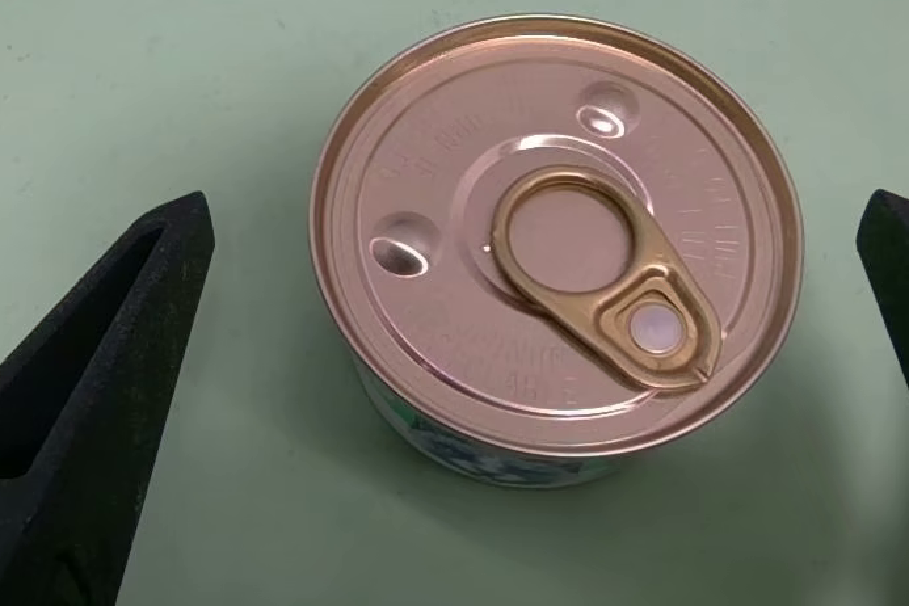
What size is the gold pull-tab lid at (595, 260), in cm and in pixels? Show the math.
Actual span ≈ 3.5 cm
Opposite edges: (510, 189), (716, 361)
Span in pixels = √((716 − 510)² + (361 − 189)²) = 268 px
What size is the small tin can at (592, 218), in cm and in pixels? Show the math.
Actual span ≈ 6.6 cm
Opposite edges: (347, 339), (765, 133)
Span in pixels = √((765 − 347)² + (339 − 133)²) = 466 px
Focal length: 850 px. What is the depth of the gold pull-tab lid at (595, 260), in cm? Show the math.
Distance = focal length × actual span ÷ span in pixels = 850 × 3.5 ÷ 268 = 11.1 cm
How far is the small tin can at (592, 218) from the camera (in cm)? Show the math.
Distance = focal length × actual span ÷ span in pixels = 850 × 6.6 ÷ 466 = 12.0 cm
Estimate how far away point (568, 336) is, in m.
0.111
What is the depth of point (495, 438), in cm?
10.4
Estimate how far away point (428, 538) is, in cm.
13.1
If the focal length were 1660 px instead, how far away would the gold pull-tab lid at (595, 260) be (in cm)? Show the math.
Distance = focal length × actual span ÷ span in pixels = 1660 × 3.5 ÷ 268 = 21.7 cm
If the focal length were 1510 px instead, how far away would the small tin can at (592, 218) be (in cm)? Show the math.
Distance = focal length × actual span ÷ span in pixels = 1510 × 6.6 ÷ 466 = 21.4 cm
